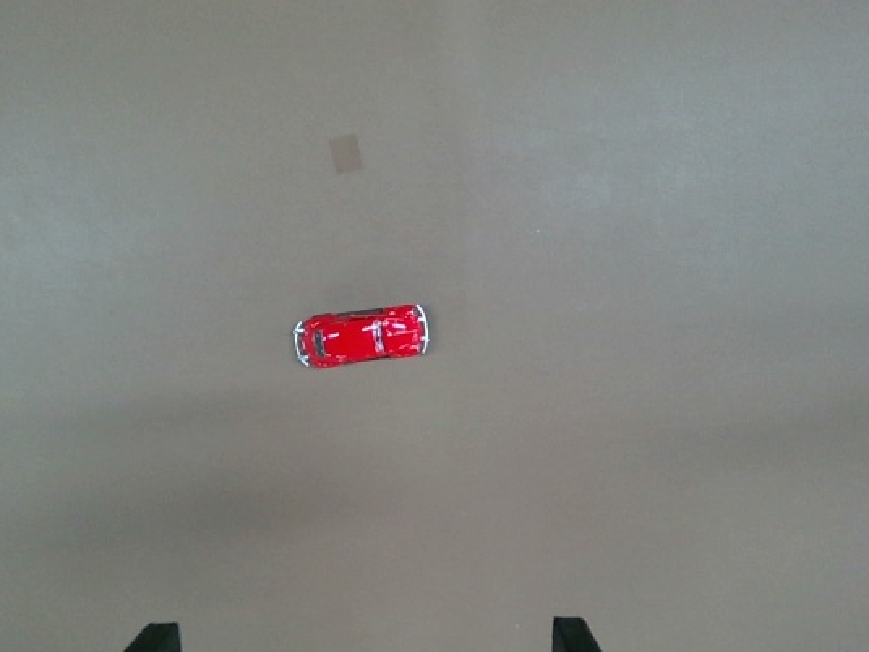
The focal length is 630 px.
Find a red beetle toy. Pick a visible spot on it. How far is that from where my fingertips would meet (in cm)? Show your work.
Where the fingertips would meet: pixel (370, 632), depth ≈ 16.4 cm
Red beetle toy: pixel (360, 338), depth ≈ 53.9 cm
Forward = object depth - fingertip depth = 53.9 - 16.4 = 37.5 cm
Right of the fingertips ≈ -3.2 cm
Down from the fingertips ≈ -11.1 cm
Total distance = √(forward² + right² + down²) = √(37.5² + (-3.2)² + (-11.1)²) = 39.2 cm
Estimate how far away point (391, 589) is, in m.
0.615
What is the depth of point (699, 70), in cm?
52.2
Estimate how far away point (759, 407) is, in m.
0.580
